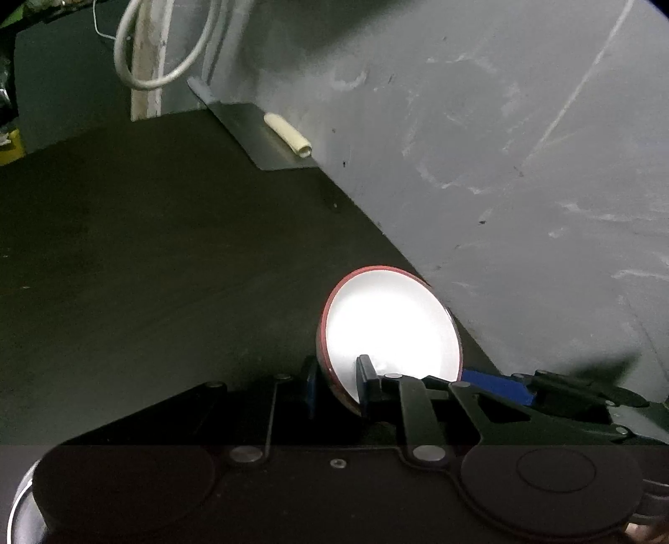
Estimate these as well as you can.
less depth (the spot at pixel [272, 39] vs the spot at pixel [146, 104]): the spot at pixel [272, 39]
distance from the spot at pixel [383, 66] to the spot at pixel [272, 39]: 8.3 inches
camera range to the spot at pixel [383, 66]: 9.7 inches
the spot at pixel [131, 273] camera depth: 8.0 inches
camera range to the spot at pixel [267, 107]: 15.6 inches
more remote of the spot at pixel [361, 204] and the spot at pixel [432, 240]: the spot at pixel [361, 204]
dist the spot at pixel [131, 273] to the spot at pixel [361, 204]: 9.7 inches
